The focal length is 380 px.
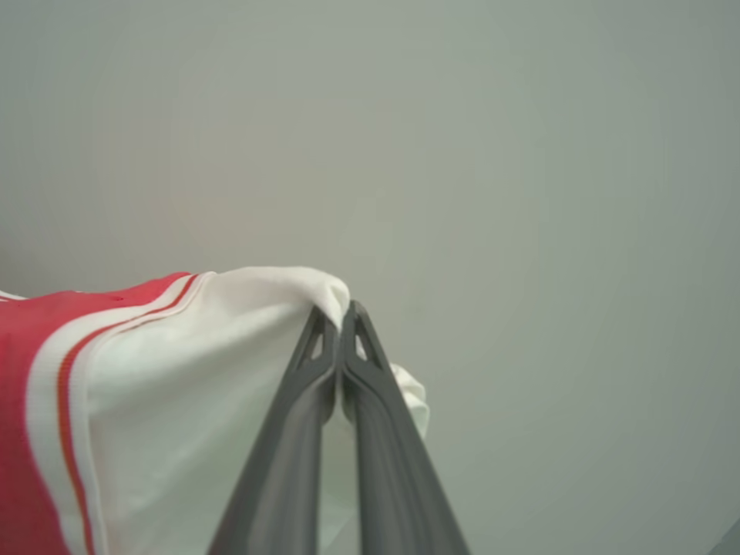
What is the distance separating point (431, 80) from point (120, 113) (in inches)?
9.74

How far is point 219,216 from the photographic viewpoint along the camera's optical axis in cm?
30.7

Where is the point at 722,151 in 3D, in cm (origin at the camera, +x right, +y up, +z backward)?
(26.0, 9.3, -29.9)

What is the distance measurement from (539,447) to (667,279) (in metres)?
0.178

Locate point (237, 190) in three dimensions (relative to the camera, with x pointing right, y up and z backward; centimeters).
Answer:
(-10.8, 7.2, -30.1)

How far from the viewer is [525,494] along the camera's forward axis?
375 mm

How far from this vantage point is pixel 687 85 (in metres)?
0.286

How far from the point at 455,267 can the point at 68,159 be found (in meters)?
0.342

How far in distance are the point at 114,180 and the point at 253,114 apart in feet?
0.448

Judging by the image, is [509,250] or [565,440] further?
[565,440]

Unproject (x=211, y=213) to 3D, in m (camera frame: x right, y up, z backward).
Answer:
(-0.133, 0.054, -0.305)

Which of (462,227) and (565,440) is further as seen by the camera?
(565,440)

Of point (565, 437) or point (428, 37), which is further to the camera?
point (565, 437)

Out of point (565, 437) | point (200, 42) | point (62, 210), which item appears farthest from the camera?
point (565, 437)

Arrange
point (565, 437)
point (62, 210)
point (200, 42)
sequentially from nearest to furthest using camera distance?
point (200, 42) → point (62, 210) → point (565, 437)

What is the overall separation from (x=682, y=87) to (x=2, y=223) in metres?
0.561

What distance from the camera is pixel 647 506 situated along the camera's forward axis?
1.233ft

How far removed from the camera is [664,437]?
0.359 meters

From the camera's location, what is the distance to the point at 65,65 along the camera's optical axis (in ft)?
0.898

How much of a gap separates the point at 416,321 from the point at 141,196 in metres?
0.259

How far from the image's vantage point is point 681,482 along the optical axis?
14.62 inches

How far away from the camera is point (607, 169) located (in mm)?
301

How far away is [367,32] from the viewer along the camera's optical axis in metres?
0.275
